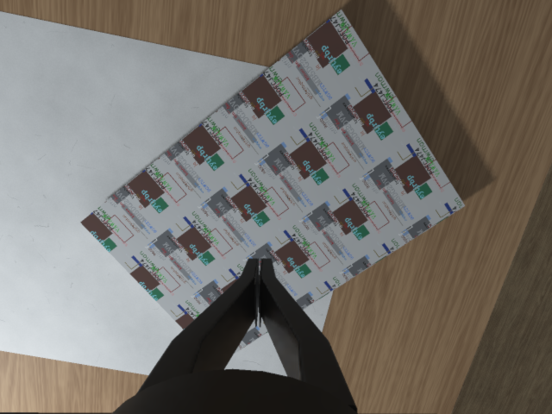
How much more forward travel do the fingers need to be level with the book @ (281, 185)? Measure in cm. 9.5 cm
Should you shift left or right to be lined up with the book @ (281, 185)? right
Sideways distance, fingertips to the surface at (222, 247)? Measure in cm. 3.3 cm to the left
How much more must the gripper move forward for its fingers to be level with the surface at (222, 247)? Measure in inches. 3.7 in
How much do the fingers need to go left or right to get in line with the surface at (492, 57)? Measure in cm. 14.8 cm to the right
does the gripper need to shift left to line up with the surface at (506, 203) no
